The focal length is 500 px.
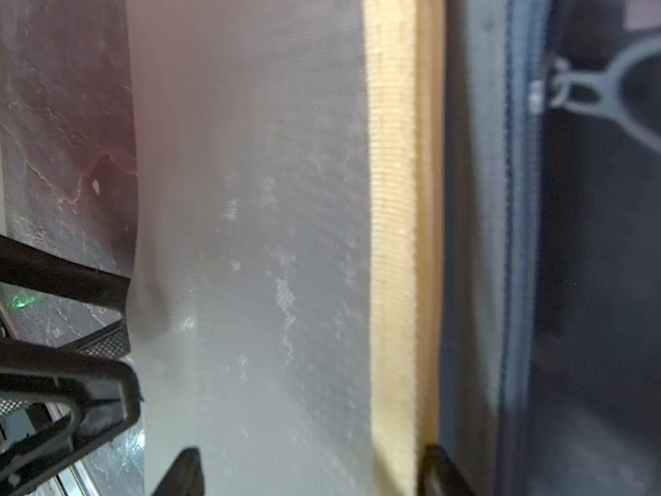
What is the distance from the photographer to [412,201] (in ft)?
0.28

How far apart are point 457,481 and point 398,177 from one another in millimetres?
50

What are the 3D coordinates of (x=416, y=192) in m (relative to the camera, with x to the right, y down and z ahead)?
(0.014, -0.009, 0.084)

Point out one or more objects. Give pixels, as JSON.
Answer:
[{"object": "tan zip band", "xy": [400, 144]}]

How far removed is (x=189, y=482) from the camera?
88 mm

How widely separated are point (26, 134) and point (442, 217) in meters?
0.25

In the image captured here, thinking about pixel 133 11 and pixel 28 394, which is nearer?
pixel 28 394

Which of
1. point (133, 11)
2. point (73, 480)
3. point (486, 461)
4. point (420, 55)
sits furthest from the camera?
point (73, 480)

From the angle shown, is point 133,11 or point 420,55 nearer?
point 420,55

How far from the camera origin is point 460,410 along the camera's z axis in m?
0.10

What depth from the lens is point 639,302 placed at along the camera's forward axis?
100 mm

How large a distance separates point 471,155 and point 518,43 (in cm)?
1.8

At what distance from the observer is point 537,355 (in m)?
0.11

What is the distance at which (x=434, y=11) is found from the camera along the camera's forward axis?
7.9cm

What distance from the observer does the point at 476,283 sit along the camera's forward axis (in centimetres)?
9.5

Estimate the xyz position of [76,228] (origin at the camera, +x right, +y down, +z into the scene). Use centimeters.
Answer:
(-12.5, -0.9, 24.0)

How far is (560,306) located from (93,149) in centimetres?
19.3

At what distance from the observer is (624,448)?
0.353 ft
